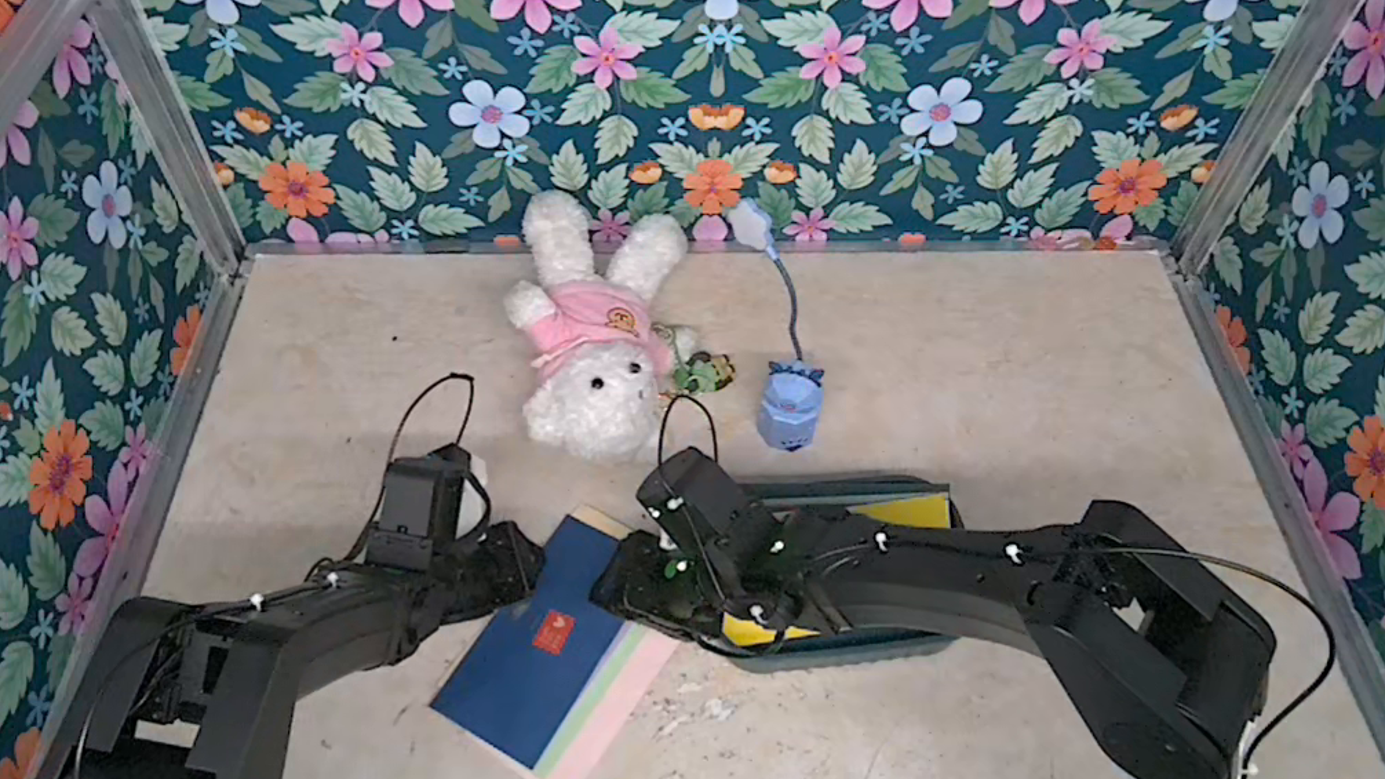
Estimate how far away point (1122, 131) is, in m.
1.144
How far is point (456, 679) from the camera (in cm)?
88.9
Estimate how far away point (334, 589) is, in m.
0.629
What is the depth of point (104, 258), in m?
1.028
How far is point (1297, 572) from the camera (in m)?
0.970
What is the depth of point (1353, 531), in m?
0.988
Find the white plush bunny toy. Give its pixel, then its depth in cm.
(600, 357), 99.0 cm
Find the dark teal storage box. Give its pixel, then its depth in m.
(838, 497), 0.922 m
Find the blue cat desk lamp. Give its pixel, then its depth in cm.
(791, 399), 98.6 cm
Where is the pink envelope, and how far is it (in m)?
(649, 658), 0.905 m
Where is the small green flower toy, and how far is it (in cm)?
(710, 374), 108.4 cm
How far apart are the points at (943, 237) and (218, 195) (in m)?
0.878
